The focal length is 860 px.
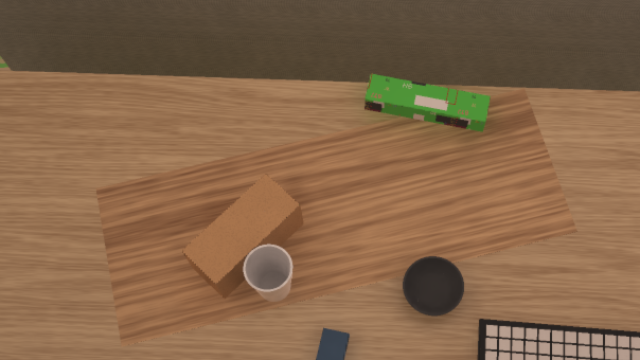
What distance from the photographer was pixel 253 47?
5.994ft

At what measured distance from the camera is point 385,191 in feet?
4.35

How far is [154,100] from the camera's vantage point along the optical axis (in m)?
1.41

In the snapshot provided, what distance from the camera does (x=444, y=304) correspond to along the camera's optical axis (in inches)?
49.03

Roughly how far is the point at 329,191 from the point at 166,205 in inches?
9.85

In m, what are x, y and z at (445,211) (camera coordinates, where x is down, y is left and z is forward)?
(0.048, -0.193, 1.309)

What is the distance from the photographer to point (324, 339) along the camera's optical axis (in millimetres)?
1216

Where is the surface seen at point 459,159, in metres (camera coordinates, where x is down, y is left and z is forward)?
(-0.033, -0.219, 1.341)

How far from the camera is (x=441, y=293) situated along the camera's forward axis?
1.25 meters

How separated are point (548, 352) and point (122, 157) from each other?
0.71 metres

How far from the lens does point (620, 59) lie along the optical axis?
1.78 m

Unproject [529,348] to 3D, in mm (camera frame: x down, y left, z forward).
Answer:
(242, -299, 1205)

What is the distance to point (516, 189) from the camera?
51.86 inches

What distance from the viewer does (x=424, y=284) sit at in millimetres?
1262
